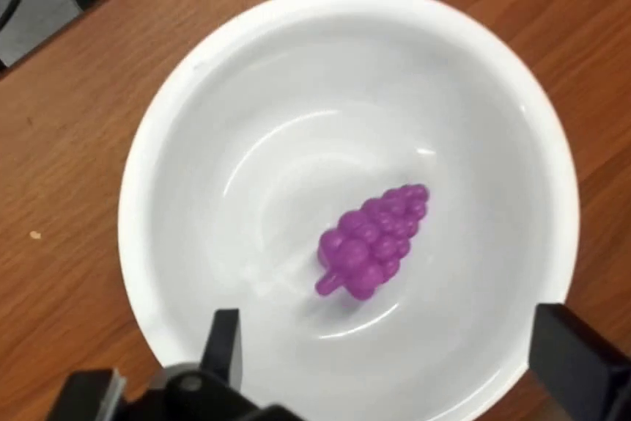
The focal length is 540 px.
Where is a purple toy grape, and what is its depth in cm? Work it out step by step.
Position in the image: (371, 239)
Edges: (317, 293), (427, 190)
Apparent span = √((427 − 317)² + (293 − 190)²) = 151 px
Real span ≈ 8.1 cm
Depth = focal length × real span ÷ apparent span = 540 × 8.1 ÷ 151 = 29.0 cm
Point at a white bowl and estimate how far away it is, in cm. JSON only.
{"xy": [192, 147], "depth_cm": 25.0}
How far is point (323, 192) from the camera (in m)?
0.297
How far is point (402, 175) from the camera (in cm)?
29.8
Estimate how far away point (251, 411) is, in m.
0.098
